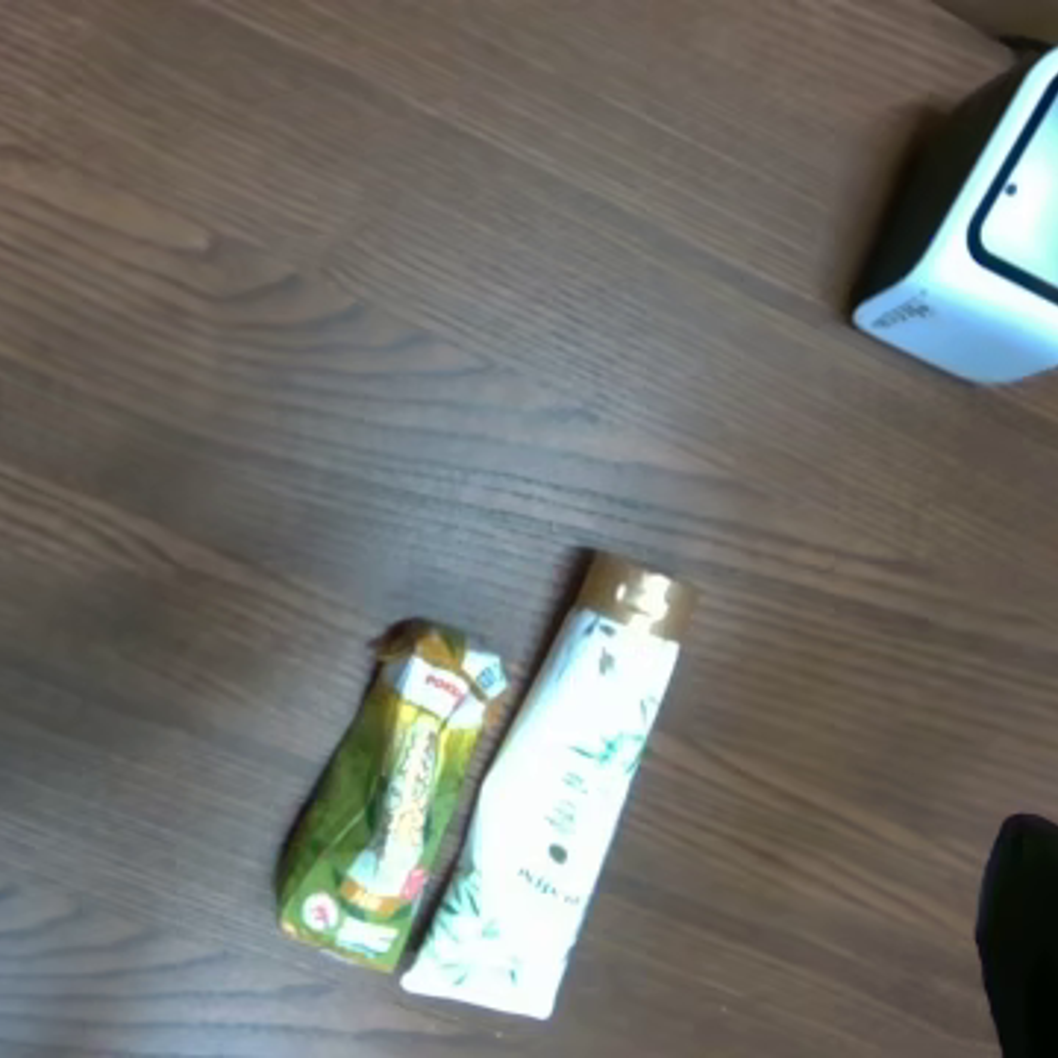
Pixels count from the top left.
In the real world, how wide is the yellow-green packet @ <362, 847>? (Unit: inches) Number only.
2.1
What is the maximum extent of the yellow-green packet @ <362, 847>? (Unit: inches) Number only.
5.4
